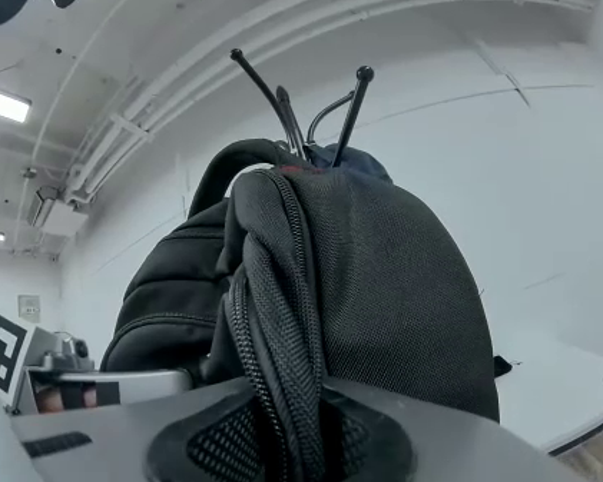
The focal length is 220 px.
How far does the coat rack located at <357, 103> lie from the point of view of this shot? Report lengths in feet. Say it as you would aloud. one foot
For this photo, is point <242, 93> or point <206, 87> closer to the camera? point <206, 87>
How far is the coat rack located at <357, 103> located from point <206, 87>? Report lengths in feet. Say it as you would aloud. five feet
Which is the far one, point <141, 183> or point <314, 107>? point <141, 183>
